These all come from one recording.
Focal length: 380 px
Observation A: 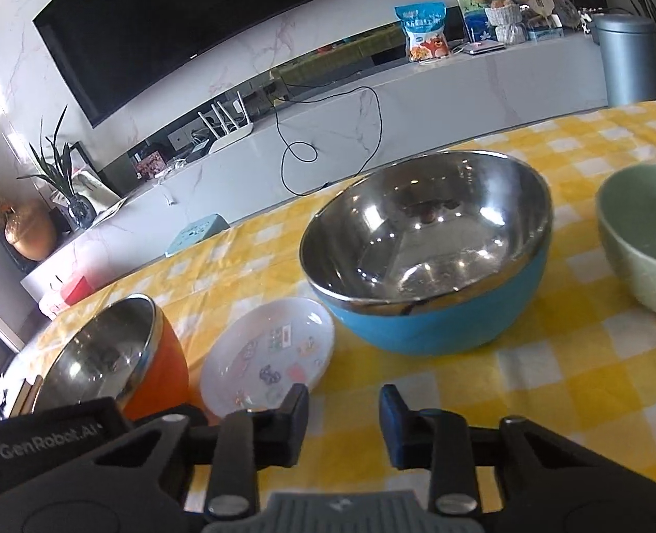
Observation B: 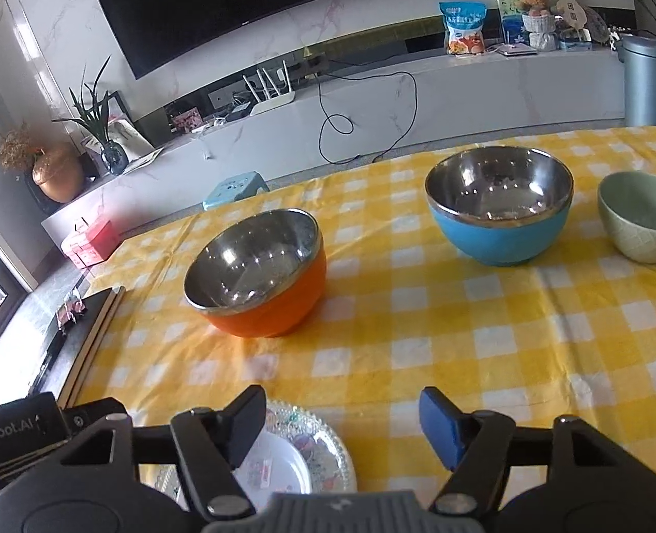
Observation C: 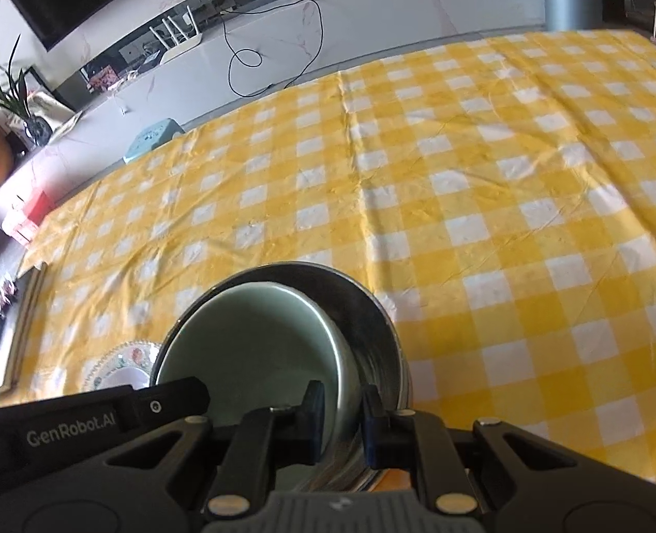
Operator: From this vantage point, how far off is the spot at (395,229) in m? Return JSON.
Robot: {"result_m": 0.31}
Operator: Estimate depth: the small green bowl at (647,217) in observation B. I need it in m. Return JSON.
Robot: {"result_m": 0.27}
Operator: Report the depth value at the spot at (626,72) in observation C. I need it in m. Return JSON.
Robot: {"result_m": 0.34}
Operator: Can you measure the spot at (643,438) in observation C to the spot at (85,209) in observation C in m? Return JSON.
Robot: {"result_m": 0.74}
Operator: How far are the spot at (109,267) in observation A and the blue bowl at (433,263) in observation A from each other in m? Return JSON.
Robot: {"result_m": 1.90}
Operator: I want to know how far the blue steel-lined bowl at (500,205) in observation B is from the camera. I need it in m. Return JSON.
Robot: {"result_m": 0.32}
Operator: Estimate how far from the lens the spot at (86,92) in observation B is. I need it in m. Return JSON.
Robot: {"result_m": 1.60}
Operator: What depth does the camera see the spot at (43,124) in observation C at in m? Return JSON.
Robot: {"result_m": 1.49}
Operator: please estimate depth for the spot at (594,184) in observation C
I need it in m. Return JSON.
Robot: {"result_m": 0.27}
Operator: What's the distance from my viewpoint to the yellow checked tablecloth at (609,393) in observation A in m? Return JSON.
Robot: {"result_m": 0.13}
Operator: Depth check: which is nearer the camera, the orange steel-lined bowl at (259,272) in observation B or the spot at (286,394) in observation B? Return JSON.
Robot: {"result": "spot at (286,394) in observation B"}
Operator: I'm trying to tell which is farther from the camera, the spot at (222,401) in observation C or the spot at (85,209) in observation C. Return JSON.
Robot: {"result": "spot at (85,209) in observation C"}
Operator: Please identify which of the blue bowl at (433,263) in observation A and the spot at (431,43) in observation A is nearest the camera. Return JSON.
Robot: {"result": "blue bowl at (433,263) in observation A"}
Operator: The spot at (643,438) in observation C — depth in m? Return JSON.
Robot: {"result_m": 0.16}
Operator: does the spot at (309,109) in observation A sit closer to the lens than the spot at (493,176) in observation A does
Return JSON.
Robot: {"result": false}
